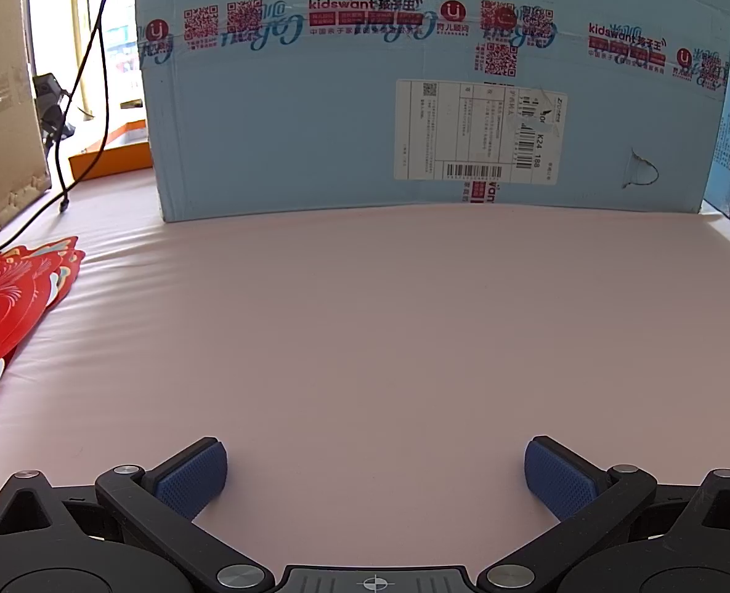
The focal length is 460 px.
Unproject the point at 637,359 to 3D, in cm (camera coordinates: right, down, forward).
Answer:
(13.0, 2.8, 19.0)

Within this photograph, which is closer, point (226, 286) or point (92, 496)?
point (92, 496)

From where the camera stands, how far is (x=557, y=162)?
1.062ft

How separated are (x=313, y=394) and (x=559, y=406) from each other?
9.9 centimetres

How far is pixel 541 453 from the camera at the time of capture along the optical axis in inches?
5.03

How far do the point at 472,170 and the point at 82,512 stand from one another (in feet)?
1.041

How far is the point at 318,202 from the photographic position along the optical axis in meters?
0.332

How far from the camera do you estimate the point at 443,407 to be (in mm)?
172

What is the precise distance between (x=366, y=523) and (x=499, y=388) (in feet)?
0.263

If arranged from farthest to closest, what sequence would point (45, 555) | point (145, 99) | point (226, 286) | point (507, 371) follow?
point (145, 99) → point (226, 286) → point (507, 371) → point (45, 555)

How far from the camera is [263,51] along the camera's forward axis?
269mm

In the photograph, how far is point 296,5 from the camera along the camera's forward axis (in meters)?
0.255

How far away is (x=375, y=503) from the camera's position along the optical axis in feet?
0.448

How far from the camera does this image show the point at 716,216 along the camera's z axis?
355 mm

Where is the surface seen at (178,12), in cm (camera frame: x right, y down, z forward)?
(-12.4, -19.2, 24.5)

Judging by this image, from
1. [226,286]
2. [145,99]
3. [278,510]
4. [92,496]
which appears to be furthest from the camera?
[145,99]

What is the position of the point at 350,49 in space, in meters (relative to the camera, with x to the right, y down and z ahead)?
(-0.010, -0.165, 0.274)

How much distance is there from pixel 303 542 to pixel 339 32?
287 mm

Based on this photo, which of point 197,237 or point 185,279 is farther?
point 197,237

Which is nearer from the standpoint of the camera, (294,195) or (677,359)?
(677,359)

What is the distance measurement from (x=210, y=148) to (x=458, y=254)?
0.185 metres

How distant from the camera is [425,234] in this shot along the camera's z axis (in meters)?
0.296

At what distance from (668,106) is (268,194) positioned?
32.9 cm
